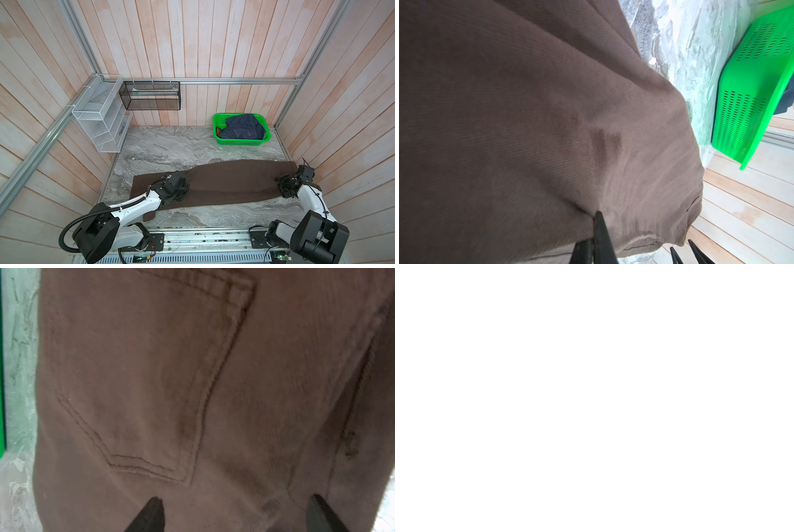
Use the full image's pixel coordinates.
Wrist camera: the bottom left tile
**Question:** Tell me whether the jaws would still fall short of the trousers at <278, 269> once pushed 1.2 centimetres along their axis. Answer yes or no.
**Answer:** yes

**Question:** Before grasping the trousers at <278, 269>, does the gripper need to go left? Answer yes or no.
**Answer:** no

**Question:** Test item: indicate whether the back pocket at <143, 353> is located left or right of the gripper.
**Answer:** Pretty sure it's left.

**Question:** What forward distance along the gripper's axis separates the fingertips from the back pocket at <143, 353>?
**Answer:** Around 4.5 centimetres to go.

